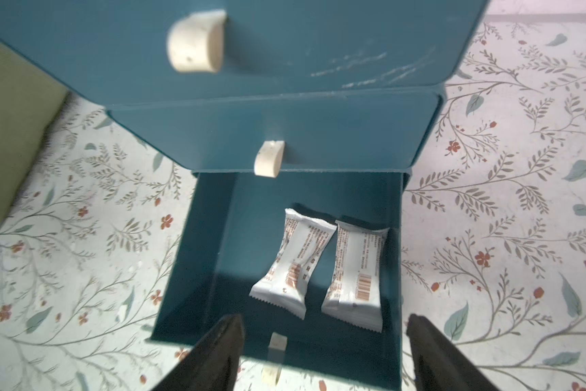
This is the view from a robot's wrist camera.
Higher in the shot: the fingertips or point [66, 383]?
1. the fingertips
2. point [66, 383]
1
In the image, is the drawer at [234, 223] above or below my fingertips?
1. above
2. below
1
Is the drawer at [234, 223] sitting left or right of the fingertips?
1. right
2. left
2
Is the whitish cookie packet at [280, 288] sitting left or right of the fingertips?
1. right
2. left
2
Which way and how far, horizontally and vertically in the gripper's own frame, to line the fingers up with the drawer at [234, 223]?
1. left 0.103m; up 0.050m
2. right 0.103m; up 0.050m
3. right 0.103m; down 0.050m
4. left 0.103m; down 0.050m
4
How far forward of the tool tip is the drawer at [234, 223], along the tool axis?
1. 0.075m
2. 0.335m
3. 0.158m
3
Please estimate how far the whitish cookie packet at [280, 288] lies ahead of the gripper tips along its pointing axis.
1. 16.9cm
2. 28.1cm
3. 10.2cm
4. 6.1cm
3
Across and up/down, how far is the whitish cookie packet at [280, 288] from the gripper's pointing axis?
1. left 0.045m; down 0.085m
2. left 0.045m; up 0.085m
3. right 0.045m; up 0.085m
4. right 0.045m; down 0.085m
1
